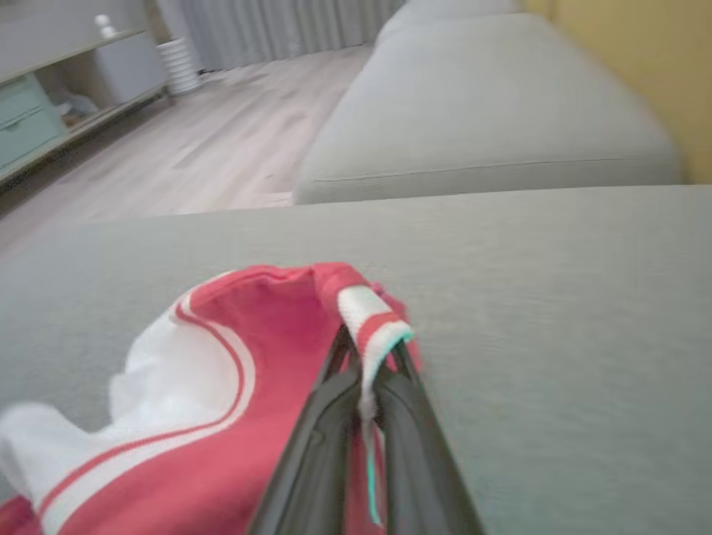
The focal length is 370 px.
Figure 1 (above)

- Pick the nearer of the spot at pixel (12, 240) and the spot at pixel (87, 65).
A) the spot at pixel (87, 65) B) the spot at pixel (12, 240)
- B) the spot at pixel (12, 240)
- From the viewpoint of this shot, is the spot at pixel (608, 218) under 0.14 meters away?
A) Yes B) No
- B) No
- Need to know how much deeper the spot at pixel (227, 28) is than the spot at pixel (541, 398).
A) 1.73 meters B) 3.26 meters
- B) 3.26 meters
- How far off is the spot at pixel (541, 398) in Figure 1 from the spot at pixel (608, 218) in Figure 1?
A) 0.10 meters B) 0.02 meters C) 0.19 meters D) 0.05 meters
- C) 0.19 meters
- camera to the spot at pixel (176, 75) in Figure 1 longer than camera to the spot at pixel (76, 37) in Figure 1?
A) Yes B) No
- A) Yes
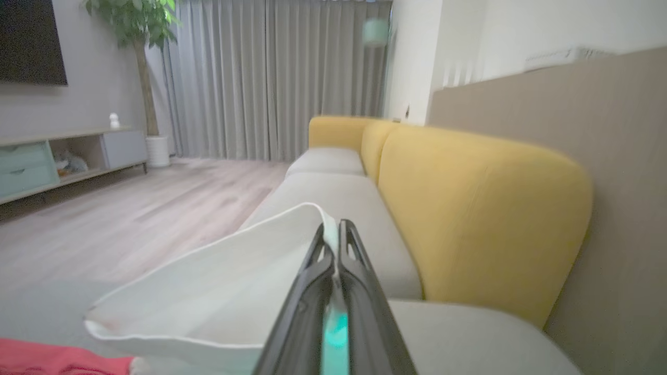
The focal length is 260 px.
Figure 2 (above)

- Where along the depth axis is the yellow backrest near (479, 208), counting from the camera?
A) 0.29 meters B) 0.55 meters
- B) 0.55 meters
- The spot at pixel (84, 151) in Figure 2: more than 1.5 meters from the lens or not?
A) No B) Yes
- B) Yes
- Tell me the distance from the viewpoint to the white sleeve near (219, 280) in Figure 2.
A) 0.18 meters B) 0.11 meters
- B) 0.11 meters
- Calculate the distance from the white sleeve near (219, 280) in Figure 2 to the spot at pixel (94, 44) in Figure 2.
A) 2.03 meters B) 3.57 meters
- B) 3.57 meters
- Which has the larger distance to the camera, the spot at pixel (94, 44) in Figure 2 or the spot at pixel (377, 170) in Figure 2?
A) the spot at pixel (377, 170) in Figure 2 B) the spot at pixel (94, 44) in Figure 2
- B) the spot at pixel (94, 44) in Figure 2
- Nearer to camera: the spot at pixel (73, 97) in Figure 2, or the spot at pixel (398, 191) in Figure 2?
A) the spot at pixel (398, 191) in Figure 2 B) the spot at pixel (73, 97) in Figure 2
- A) the spot at pixel (398, 191) in Figure 2
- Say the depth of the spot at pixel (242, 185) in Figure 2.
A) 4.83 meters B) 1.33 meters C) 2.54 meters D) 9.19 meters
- C) 2.54 meters
